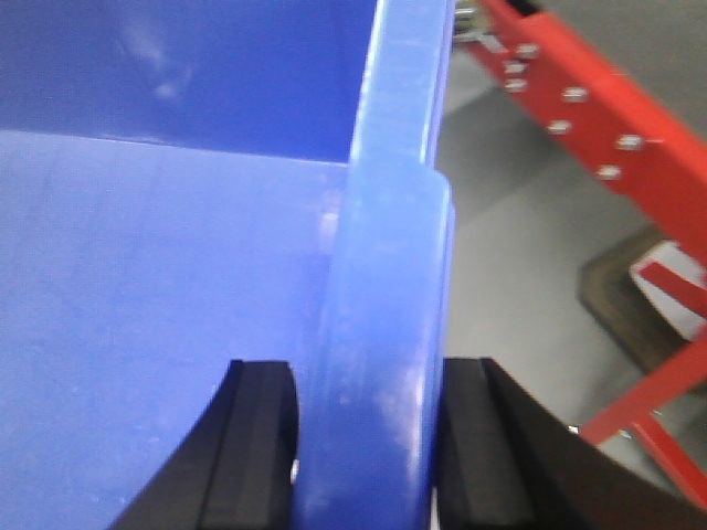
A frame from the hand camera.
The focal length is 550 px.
pixel [692, 137] vs pixel [618, 499] closest ... pixel [618, 499]
measured depth of pixel [693, 163] ... 52.3 centimeters
further back: pixel [246, 175] or pixel [430, 197] ... pixel [246, 175]
distance from camera to pixel [289, 493] ... 8.8 centimeters
